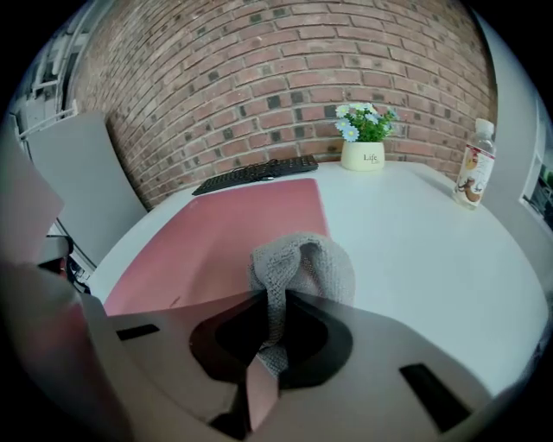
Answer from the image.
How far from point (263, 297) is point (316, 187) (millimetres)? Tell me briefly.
Point (316, 187) and point (263, 297) are 240 mm apart.
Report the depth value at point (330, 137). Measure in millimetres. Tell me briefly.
Point (330, 137) has a depth from the camera of 383 mm.
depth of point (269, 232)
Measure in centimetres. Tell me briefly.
Point (269, 232) lies at roughly 18 cm from the camera.
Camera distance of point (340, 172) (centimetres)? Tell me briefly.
The distance between the lens and point (340, 172) is 32 cm.
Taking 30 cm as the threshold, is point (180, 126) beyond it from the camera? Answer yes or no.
yes
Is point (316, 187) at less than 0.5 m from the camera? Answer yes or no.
yes
